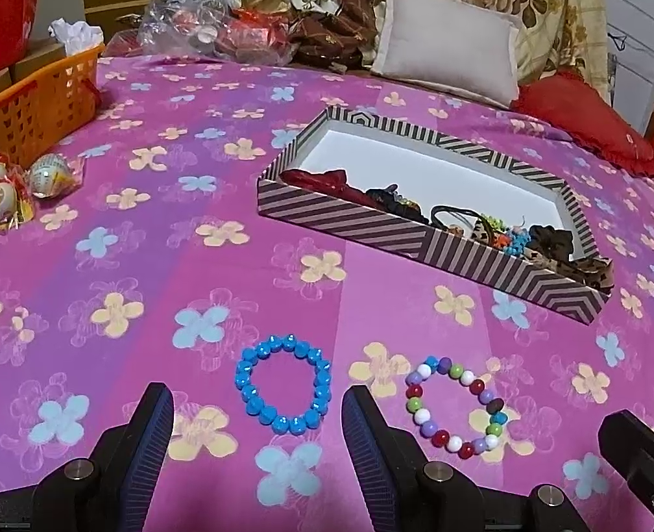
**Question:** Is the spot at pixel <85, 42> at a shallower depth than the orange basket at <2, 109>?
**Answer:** nope

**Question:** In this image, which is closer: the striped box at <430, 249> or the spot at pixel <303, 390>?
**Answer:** the spot at pixel <303, 390>

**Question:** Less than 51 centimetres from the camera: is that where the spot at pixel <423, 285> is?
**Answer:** yep

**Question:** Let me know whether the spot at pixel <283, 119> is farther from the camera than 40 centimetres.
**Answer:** yep

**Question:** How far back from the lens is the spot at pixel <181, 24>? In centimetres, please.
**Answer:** 84.8 centimetres

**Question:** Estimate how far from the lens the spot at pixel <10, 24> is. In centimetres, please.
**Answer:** 30.3 centimetres

